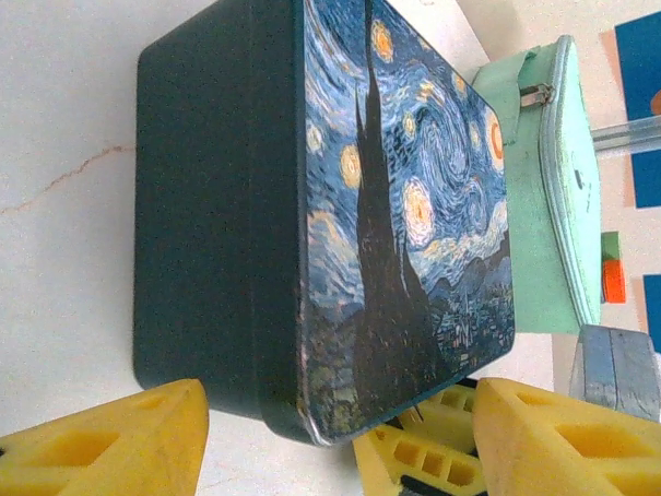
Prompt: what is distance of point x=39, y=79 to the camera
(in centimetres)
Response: 12.1 cm

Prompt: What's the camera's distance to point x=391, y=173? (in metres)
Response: 0.128 m

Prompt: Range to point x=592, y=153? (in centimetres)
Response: 49.3 cm

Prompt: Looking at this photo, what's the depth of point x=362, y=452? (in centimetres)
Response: 19.7 cm

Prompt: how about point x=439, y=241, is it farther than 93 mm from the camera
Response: Yes

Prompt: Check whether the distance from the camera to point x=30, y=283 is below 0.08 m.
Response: No

